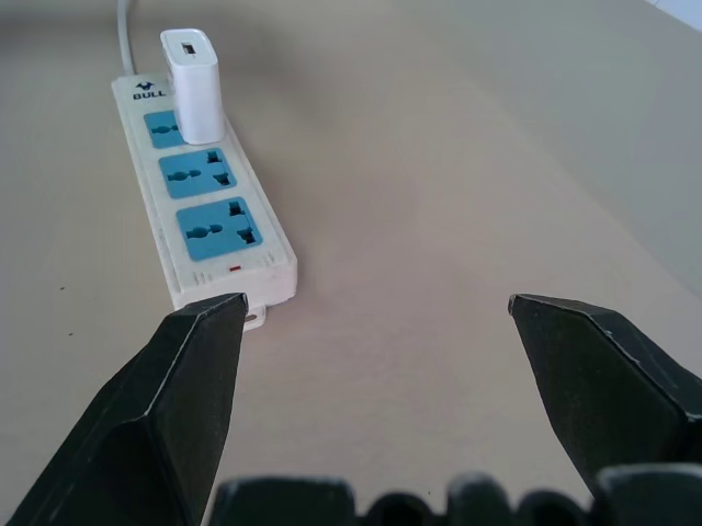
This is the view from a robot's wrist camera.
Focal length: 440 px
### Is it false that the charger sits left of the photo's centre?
no

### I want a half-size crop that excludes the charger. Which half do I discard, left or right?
left

